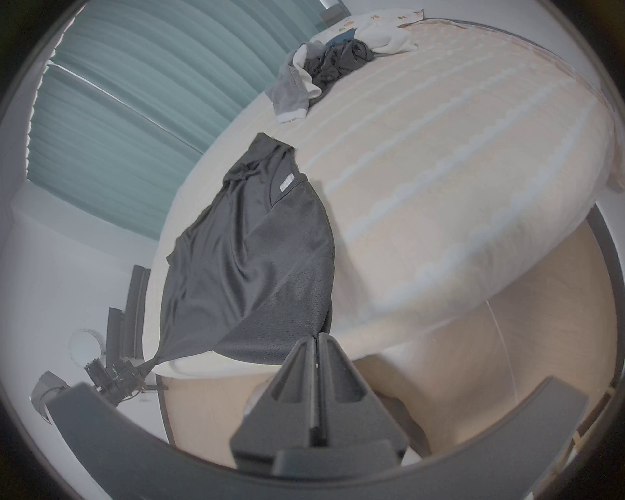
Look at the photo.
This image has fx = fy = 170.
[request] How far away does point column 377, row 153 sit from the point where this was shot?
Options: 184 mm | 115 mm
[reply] 184 mm
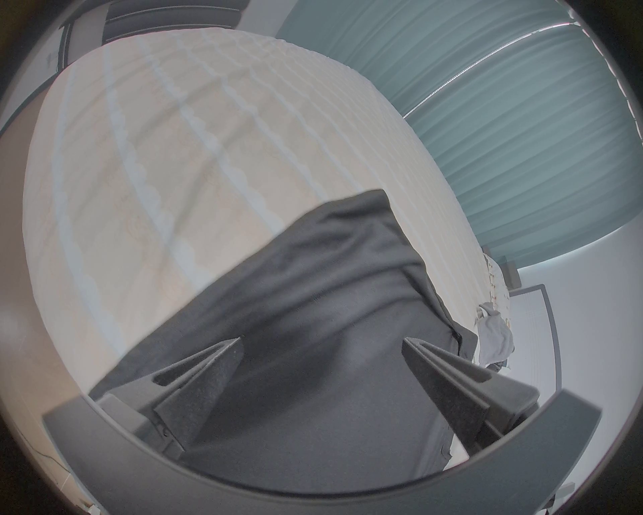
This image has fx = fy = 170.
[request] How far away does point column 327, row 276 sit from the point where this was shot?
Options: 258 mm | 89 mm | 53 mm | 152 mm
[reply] 152 mm
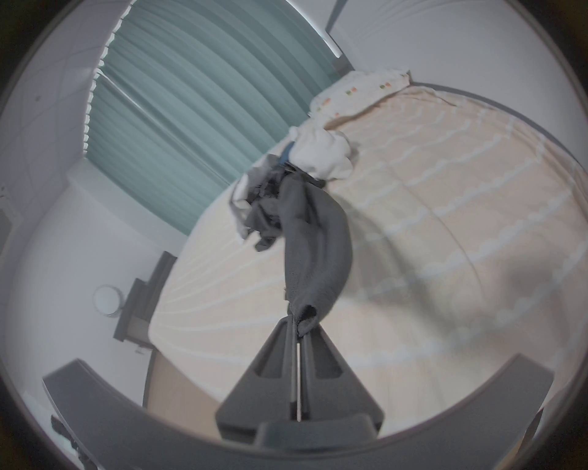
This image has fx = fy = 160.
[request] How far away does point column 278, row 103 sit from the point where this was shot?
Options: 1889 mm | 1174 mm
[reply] 1174 mm
